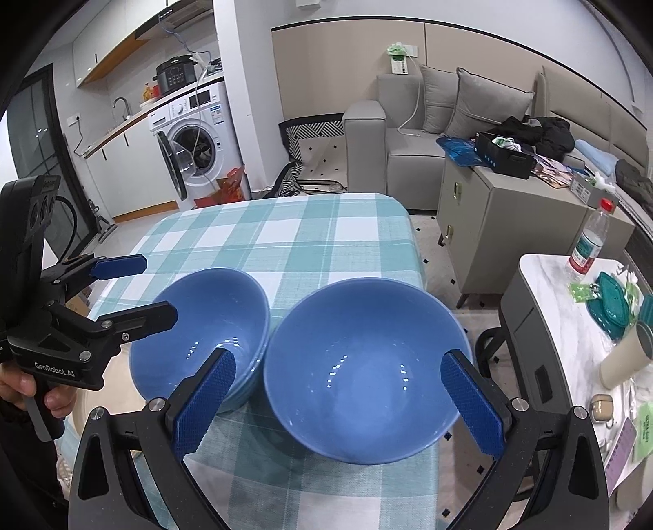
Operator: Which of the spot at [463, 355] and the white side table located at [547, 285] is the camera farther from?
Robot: the white side table located at [547, 285]
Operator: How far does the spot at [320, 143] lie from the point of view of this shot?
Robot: 164.7 centimetres
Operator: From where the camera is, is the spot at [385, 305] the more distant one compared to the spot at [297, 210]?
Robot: no
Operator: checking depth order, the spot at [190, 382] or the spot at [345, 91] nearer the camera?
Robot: the spot at [190, 382]
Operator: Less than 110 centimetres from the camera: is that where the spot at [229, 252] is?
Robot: yes
